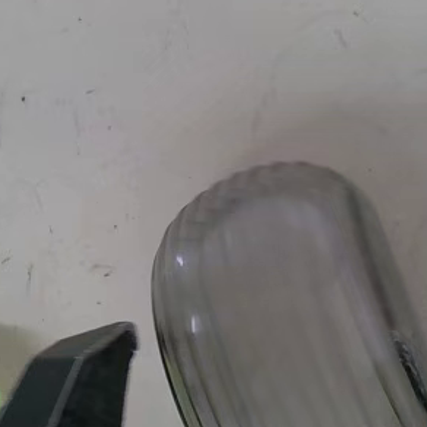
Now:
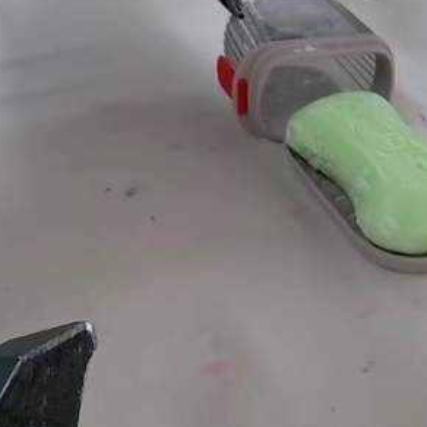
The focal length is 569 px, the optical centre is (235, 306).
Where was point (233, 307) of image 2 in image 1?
hidden
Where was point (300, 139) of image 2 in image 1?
hidden
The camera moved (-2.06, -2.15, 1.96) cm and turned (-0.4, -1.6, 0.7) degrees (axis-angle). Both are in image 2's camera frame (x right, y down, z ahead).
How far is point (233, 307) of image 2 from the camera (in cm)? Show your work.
In image 1: hidden, so can't triangulate
Depth by eye: about 19.4 cm
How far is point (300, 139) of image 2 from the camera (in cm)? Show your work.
In image 1: hidden, so can't triangulate
Depth by eye: about 23.7 cm
